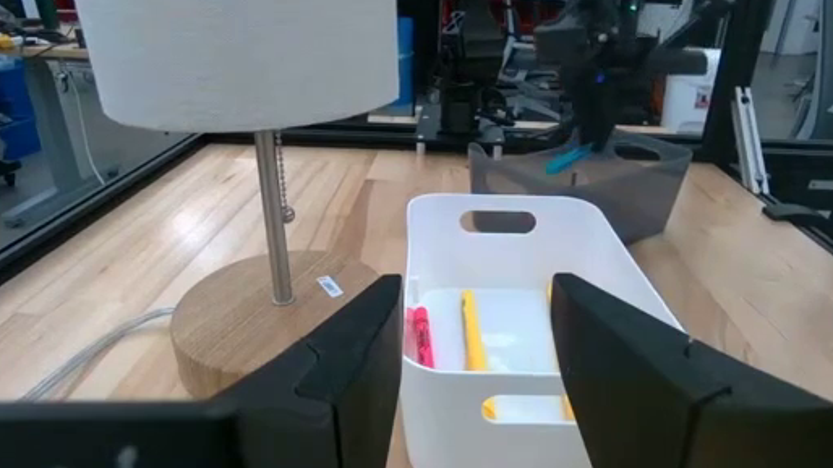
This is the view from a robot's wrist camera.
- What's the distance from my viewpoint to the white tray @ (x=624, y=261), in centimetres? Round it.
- 32cm.
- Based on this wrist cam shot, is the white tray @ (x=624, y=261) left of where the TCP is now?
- No.
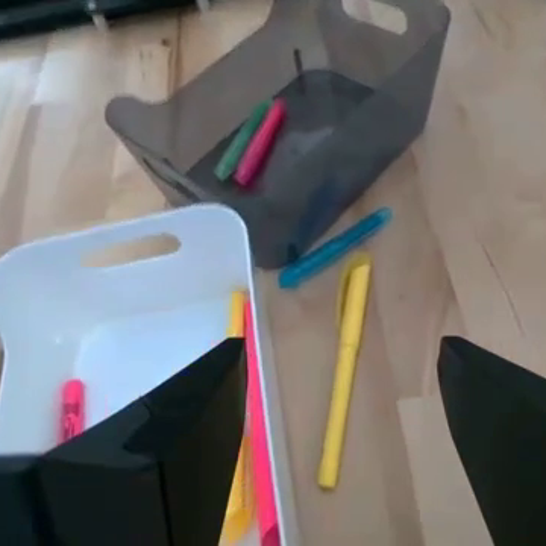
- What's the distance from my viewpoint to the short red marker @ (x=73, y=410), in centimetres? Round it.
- 29cm.
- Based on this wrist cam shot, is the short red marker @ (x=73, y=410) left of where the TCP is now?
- Yes.
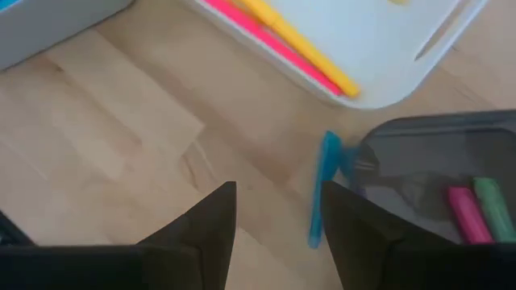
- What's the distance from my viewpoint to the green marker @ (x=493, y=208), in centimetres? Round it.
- 17cm.
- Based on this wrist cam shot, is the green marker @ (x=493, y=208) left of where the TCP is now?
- No.
